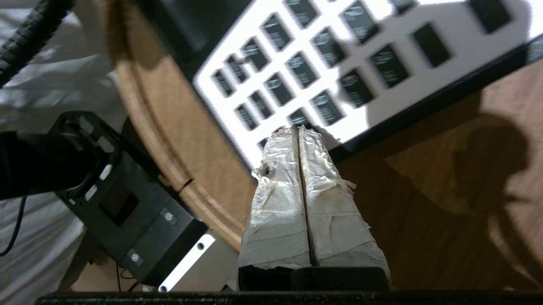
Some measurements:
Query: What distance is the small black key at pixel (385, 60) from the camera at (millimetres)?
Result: 103 millimetres.
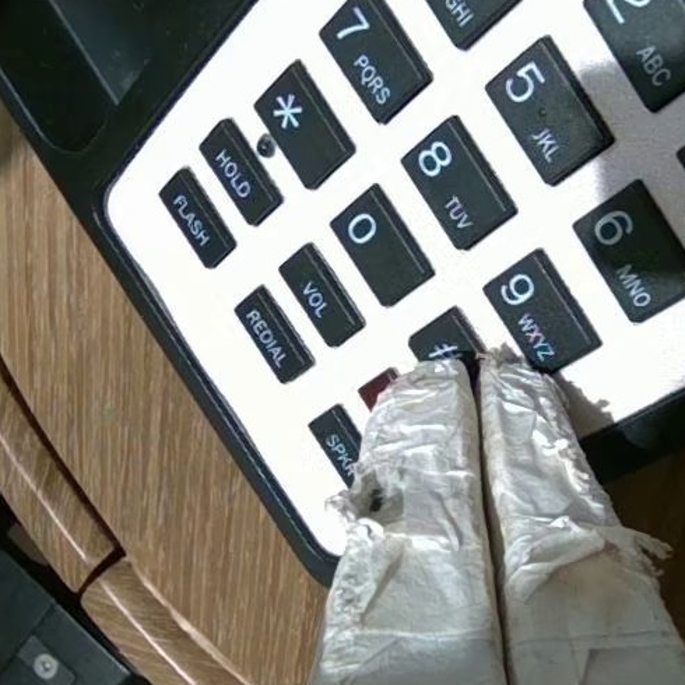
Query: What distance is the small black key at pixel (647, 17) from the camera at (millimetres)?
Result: 103 millimetres.
